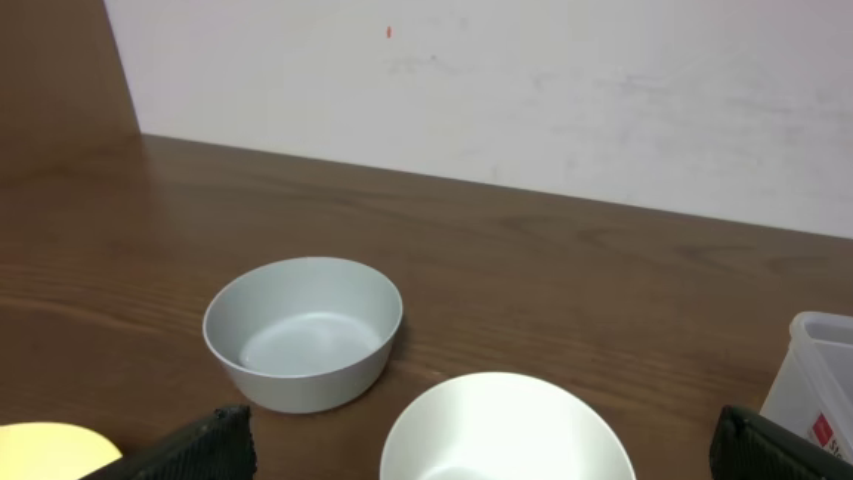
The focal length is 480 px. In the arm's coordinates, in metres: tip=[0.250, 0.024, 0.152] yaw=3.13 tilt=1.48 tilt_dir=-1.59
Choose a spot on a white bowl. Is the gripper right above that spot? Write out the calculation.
White bowl: pixel (510, 452)
Where the gripper would land: below the image
Error right in the image: about 0.038 m
Error up in the image: about 0.114 m
Image right, in the arm's axes = (cos(yaw), sin(yaw)) = (cos(3.13), sin(3.13)) = (-1.000, 0.012)
Image up, in the arm's axes = (-sin(yaw), cos(yaw)) = (-0.012, -1.000)
Move = error right * image right + error up * image up = 0.038 * (-1.000, 0.012) + 0.114 * (-0.012, -1.000) = (-0.039, -0.114) m
Goal = tip + move = (0.250, 0.024) + (-0.039, -0.114) = (0.211, -0.090) m
Length of the move = sqrt((-0.039)^2 + (-0.114)^2) = 0.120 m
Lined up (within 0.02 m)? 0.120 >= 0.02, so no
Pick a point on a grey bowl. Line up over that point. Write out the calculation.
Grey bowl: pixel (303, 333)
Where the gripper would land: below the image
Error right in the image: about -0.109 m
Error up in the image: about 0.208 m
Image right, in the arm's axes = (cos(yaw), sin(yaw)) = (cos(3.13), sin(3.13)) = (-1.000, 0.012)
Image up, in the arm's axes = (-sin(yaw), cos(yaw)) = (-0.012, -1.000)
Move = error right * image right + error up * image up = -0.109 * (-1.000, 0.012) + 0.208 * (-0.012, -1.000) = (0.107, -0.209) m
Goal = tip + move = (0.250, 0.024) + (0.107, -0.209) = (0.357, -0.185) m
Length of the move = sqrt(0.107^2 + (-0.209)^2) = 0.235 m
Lined up before the move (within 0.02 m)? 0.235 >= 0.02, so no
